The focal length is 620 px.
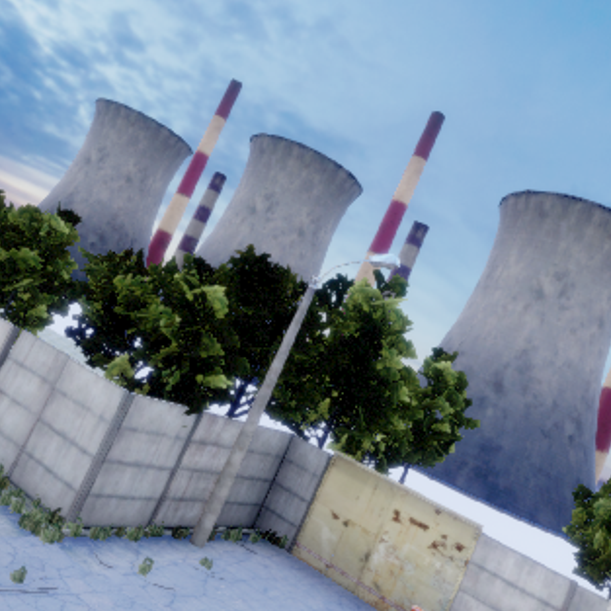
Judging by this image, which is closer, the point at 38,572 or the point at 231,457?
the point at 38,572

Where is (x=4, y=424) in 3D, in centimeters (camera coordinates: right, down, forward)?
(-871, 349, 1846)

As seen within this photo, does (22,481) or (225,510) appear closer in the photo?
(22,481)

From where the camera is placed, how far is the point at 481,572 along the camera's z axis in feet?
61.9

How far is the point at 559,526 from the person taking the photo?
76.7 meters

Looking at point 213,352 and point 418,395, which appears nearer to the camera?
point 213,352

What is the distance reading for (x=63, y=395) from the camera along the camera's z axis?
57.6 feet

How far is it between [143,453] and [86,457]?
62.1 inches

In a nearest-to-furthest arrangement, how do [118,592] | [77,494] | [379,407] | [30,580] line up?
[30,580] → [118,592] → [77,494] → [379,407]

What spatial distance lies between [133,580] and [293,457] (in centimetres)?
917

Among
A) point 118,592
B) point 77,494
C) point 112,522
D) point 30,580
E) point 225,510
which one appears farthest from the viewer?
point 225,510

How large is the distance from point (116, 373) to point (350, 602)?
406 inches

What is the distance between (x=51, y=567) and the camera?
1375 cm

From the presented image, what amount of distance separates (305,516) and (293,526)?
1.96 ft

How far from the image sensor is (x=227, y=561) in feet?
61.2

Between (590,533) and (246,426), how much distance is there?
1611cm

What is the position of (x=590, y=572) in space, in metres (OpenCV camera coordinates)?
(11.62, 10.92, 24.77)

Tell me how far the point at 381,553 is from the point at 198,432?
292 inches

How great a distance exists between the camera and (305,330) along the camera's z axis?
21.1m

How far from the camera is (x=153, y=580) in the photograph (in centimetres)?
1516

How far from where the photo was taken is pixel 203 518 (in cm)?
1890

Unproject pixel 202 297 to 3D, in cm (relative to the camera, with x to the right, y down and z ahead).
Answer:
(-312, -21, 1916)

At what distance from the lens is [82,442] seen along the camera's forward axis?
16.7m
